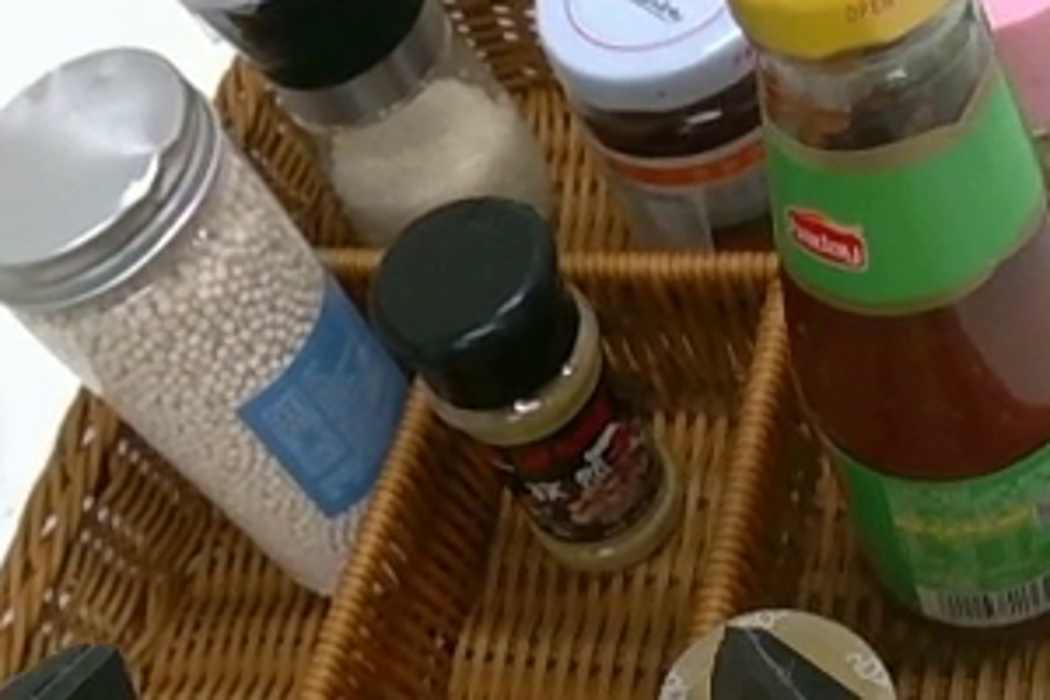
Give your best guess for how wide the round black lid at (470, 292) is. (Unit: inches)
1.5 inches
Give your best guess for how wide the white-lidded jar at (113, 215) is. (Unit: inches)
2.2 inches
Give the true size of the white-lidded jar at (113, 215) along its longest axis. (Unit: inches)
4.6 inches
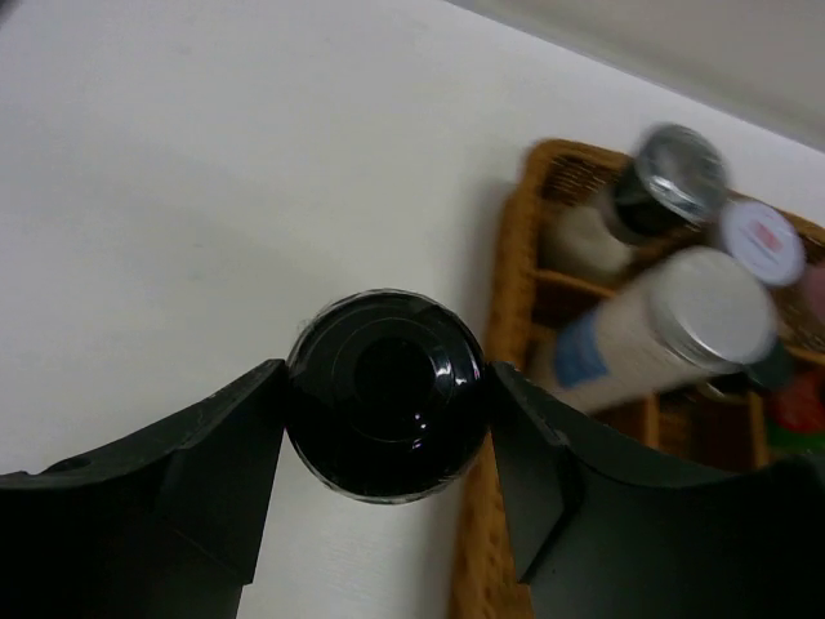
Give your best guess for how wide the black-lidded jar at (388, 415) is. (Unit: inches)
2.0 inches
